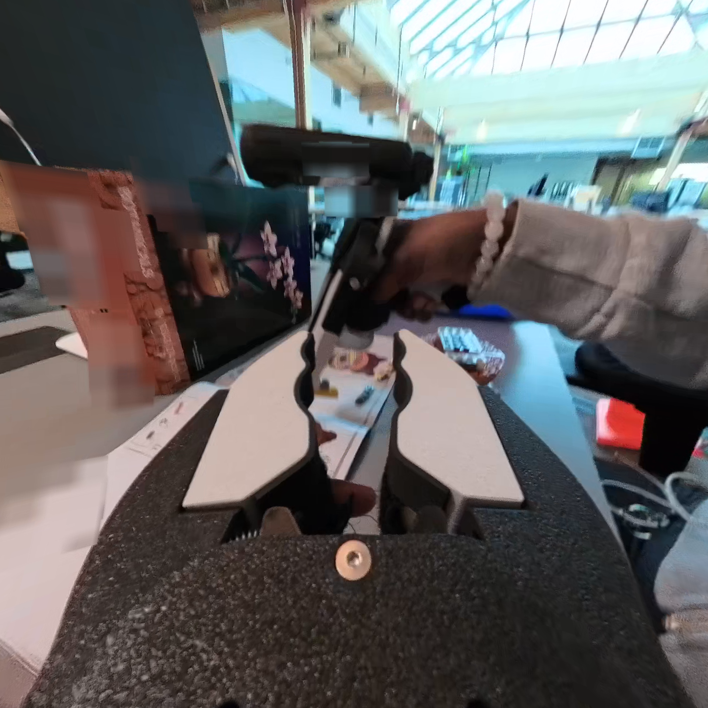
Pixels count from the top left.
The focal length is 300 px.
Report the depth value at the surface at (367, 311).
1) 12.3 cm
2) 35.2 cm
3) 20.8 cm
3
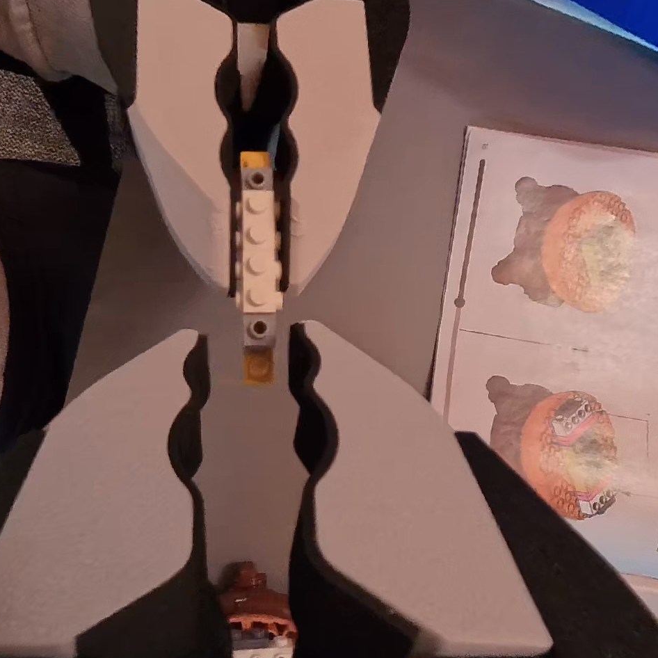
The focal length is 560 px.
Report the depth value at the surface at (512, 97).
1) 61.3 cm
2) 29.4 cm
2
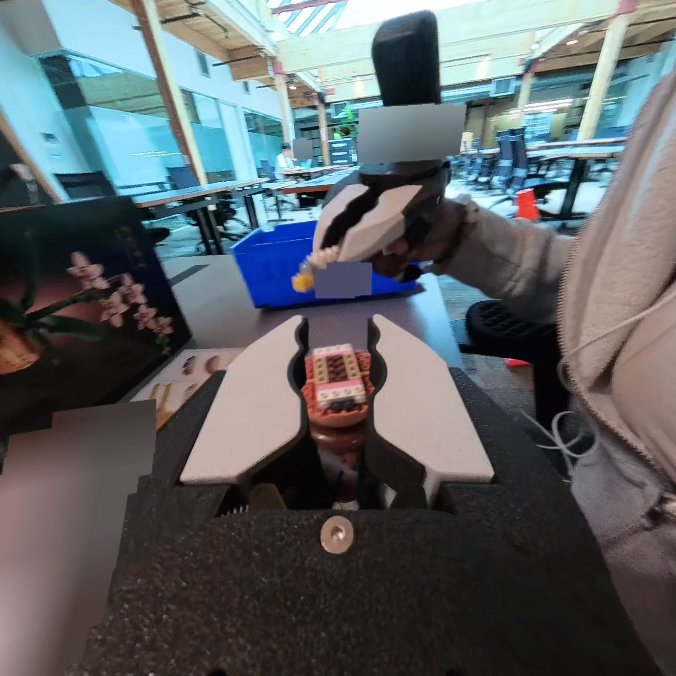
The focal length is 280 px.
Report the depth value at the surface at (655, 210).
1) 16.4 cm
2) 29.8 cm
1
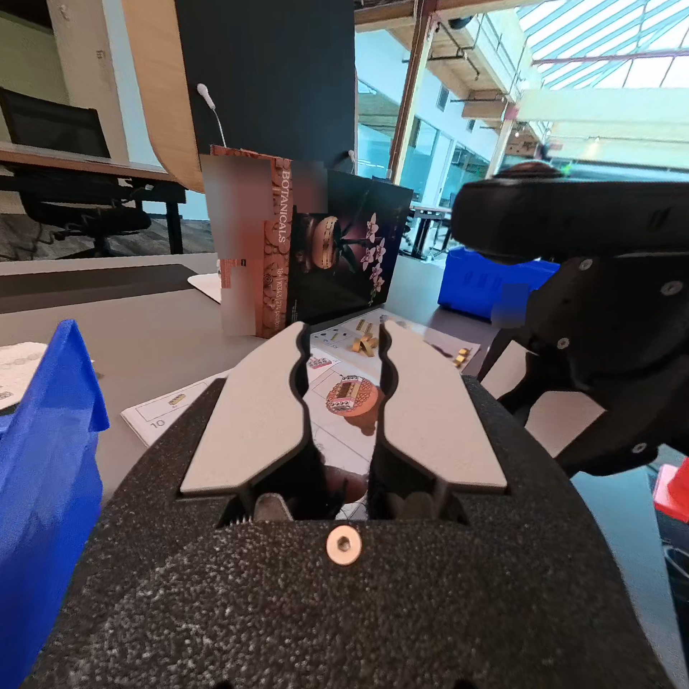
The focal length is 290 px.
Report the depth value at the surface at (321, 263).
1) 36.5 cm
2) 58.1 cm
1
